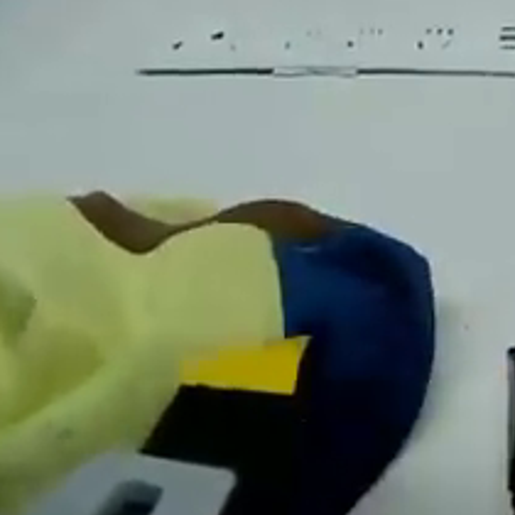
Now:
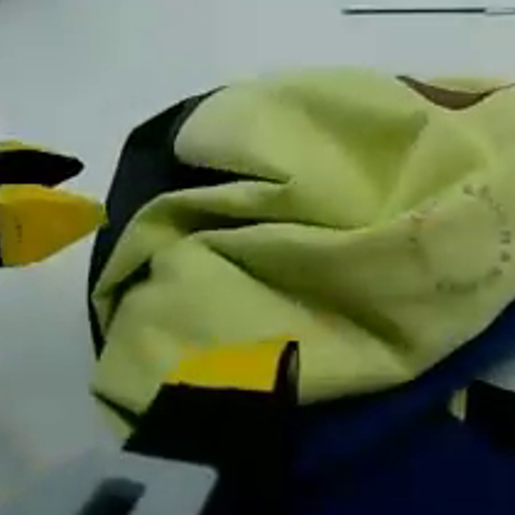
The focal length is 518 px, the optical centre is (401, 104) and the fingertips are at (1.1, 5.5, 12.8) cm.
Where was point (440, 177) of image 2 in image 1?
[52, 383]
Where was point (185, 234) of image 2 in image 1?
out of view
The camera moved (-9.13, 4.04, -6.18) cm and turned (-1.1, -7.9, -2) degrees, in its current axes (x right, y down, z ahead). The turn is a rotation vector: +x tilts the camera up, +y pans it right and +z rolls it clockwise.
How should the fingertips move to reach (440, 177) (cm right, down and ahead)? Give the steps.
In image 1: (52, 383)
Lens distortion: too large to triangulate
Depth: about 16.7 cm
Right of the camera = (x - centre x) * depth / focal length = (440 - 401) * 16.7 / 518 = 1.3 cm
Down from the camera = (y - centre y) * depth / focal length = (177 - 104) * 16.7 / 518 = 2.4 cm
Offset = (right, down, depth) - fingertips = (1.3, 2.4, 16.7) - (1.1, 5.5, 12.8) = (0.2, -3.1, 3.9) cm
Is that point where the fingertips would close? no
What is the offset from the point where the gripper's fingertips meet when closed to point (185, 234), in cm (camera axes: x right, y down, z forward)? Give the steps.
In image 1: out of view, so can't triangulate
Depth: about 17.1 cm
Right of the camera: about -7.8 cm
Down from the camera: about 4.7 cm
Offset = (right, down, depth) - fingertips = (-7.8, 4.7, 17.1) - (1.1, 5.5, 12.8) = (-8.9, -0.8, 4.3) cm
Is that point where the fingertips would close? no
